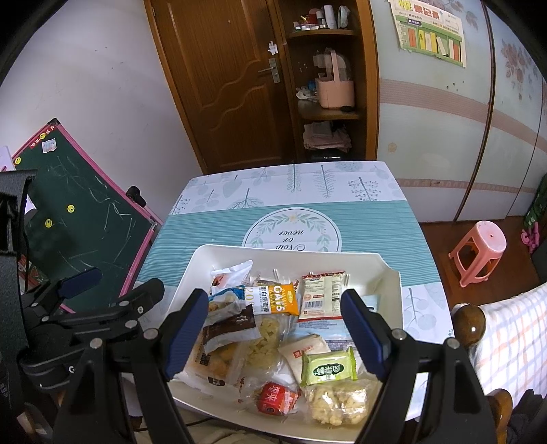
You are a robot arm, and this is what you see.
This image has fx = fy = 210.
Prompt: Compute the depth of the white tray at pixel [289, 254] in camera coordinates. Report lengths in cm. Leave out the unit.
Response: 30.0

Prompt: i need the depth for the green packet at pixel [328, 365]
Report lengths in cm. Leave out the unit.
Response: 21.0

Prompt: Say the depth of the orange oat bar at pixel [279, 299]. Report lengths in cm. Leave out the unit.
Response: 28.7

